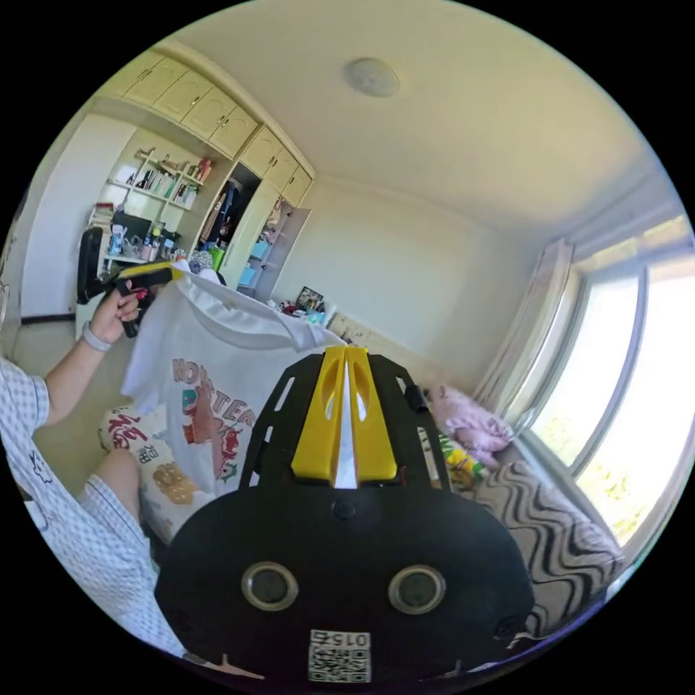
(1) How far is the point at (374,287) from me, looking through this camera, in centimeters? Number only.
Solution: 263.0
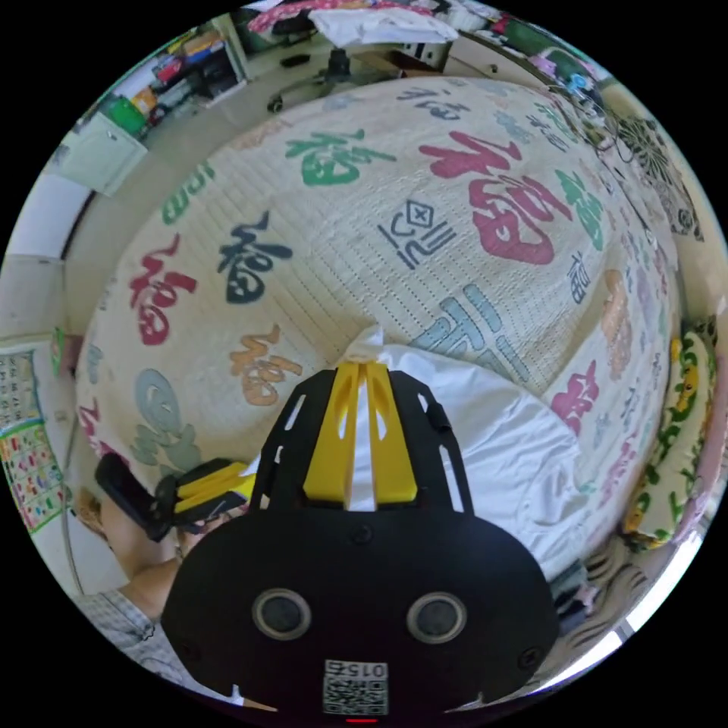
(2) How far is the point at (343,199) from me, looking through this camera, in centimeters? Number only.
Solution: 18.0
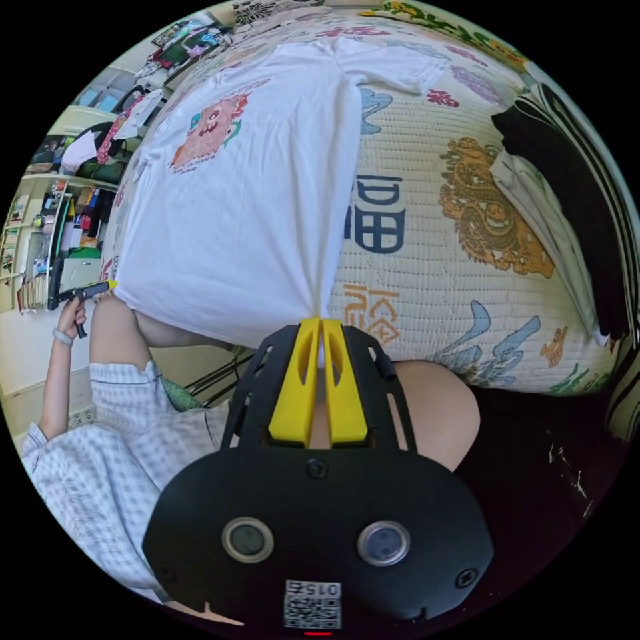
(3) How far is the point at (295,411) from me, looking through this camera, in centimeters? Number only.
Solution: 6.6
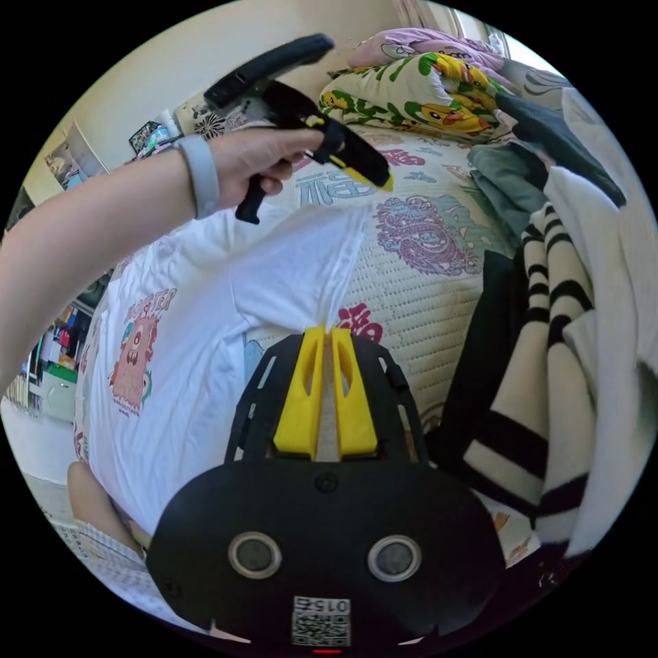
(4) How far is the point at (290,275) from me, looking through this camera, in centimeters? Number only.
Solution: 24.6
